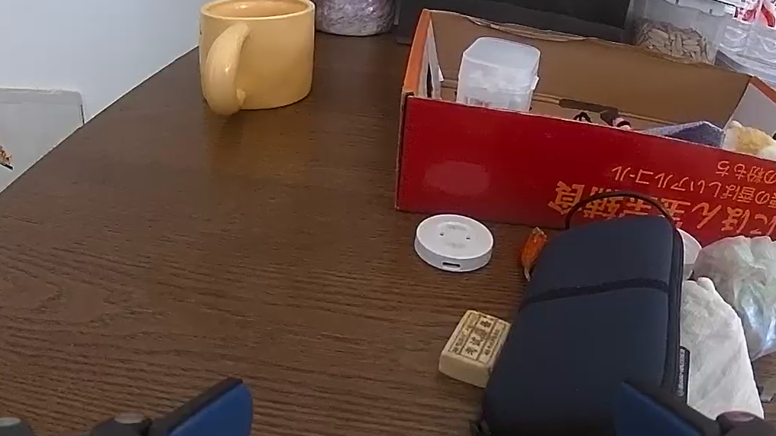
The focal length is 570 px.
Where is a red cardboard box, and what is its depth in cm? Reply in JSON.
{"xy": [477, 161], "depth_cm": 30.6}
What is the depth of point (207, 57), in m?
0.400
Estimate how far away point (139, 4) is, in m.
0.730
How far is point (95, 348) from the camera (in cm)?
21.3
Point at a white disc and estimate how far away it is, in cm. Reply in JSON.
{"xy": [457, 244], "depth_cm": 29.2}
